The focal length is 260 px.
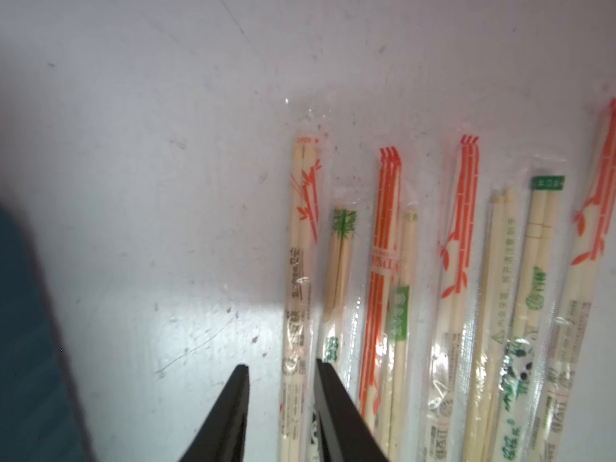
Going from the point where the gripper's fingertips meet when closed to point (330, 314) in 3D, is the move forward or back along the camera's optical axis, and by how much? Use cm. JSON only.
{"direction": "forward", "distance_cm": 4.0}

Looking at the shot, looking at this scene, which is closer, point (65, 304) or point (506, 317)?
point (65, 304)

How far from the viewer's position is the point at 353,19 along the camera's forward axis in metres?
0.116

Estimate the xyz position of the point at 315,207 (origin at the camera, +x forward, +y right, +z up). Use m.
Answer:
(0.126, 0.003, 0.011)

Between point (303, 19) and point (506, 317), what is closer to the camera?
point (303, 19)

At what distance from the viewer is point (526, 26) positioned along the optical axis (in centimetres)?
12.4

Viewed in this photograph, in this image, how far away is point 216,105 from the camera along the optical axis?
0.379 ft

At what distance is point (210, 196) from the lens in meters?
0.121

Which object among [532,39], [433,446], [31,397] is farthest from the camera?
[433,446]

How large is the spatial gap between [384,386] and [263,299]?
0.079 metres

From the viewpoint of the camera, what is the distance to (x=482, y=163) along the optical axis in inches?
5.12

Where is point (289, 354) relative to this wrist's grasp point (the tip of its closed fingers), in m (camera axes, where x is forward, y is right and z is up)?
(0.041, -0.003, -0.010)

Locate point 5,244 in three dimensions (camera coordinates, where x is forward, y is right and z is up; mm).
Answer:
(102, -132, -5)

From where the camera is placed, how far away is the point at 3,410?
0.091 metres

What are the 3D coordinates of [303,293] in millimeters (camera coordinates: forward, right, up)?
(131, -3, -30)

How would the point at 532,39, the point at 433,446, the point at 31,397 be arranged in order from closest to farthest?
the point at 31,397, the point at 532,39, the point at 433,446

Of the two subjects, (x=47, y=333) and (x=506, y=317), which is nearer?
(x=47, y=333)

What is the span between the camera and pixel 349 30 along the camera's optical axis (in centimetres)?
11.7

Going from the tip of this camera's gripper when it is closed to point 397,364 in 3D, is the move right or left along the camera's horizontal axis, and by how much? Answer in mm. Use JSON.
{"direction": "right", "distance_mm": 54}

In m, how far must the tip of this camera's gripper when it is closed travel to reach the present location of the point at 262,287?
0.046

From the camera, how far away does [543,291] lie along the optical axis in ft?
0.463

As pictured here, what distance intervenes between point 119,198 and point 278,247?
7.9 centimetres

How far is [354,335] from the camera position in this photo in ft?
0.453

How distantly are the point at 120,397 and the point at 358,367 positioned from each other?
0.421ft

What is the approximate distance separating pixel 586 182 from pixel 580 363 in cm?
9.0

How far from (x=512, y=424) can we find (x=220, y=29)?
0.237 metres

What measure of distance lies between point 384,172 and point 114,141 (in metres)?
0.127
